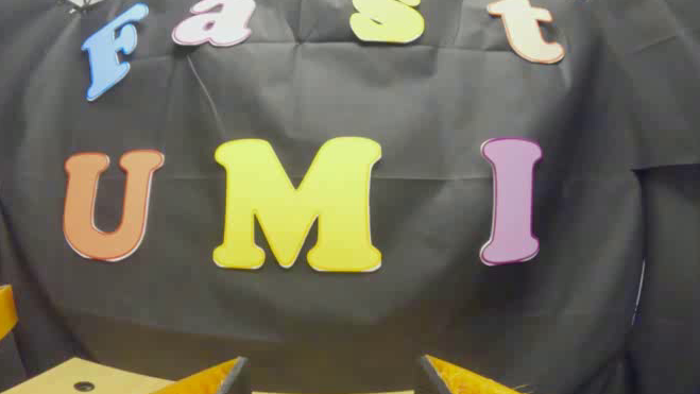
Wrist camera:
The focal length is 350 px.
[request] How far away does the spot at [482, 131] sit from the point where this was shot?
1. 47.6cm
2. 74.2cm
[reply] 2.
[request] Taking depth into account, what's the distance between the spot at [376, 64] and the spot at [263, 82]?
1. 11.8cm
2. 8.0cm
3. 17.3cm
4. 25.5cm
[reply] 4.
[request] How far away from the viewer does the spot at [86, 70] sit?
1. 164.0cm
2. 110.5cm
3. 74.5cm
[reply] 3.
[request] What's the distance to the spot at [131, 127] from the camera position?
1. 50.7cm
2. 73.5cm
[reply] 2.
